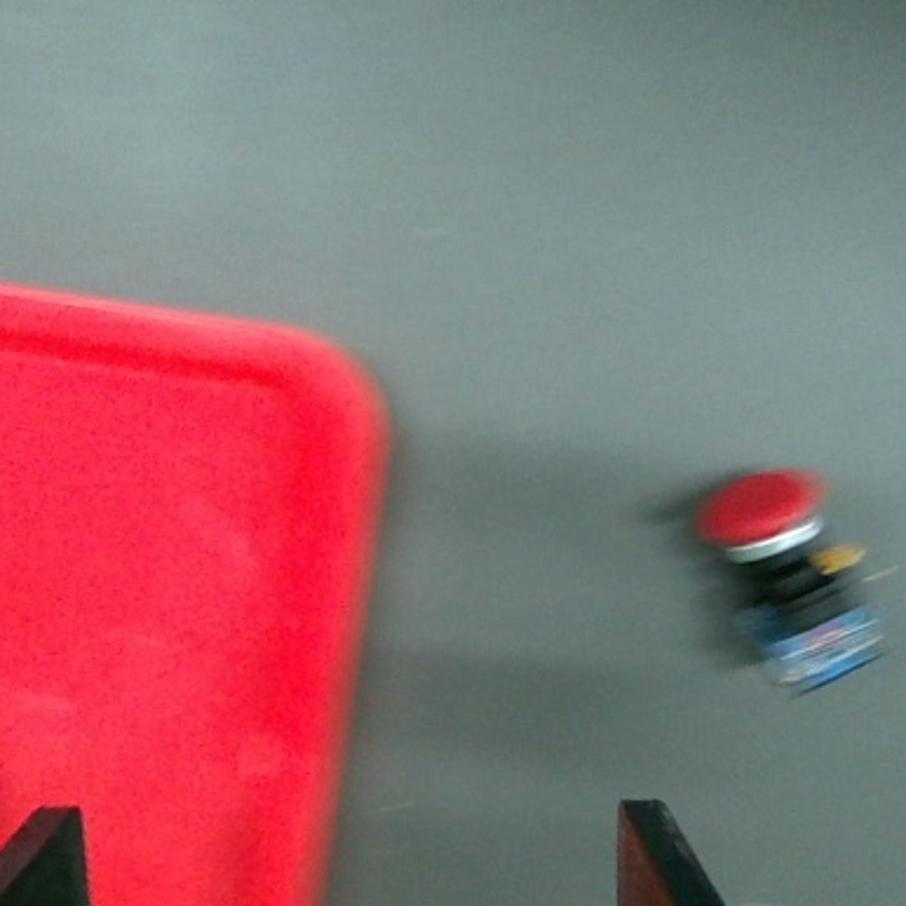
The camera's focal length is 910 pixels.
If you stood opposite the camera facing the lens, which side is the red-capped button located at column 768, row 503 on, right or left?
left
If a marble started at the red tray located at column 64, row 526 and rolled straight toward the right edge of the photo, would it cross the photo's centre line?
yes
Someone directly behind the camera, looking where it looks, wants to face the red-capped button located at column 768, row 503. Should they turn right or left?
right
